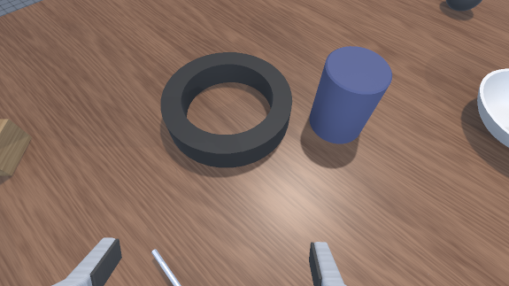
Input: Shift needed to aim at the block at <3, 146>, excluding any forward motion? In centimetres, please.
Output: left: 16.7 centimetres, up: 1.2 centimetres
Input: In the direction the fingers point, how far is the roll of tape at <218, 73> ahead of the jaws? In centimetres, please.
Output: 16.4 centimetres
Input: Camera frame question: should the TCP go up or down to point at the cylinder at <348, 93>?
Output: up
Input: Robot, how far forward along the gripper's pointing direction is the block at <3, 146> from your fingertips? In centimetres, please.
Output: 9.0 centimetres
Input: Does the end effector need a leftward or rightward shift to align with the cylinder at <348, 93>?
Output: right
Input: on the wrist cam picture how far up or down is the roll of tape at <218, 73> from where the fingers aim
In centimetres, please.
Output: up: 5.4 centimetres
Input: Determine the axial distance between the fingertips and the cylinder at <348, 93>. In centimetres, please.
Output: 8.4 centimetres
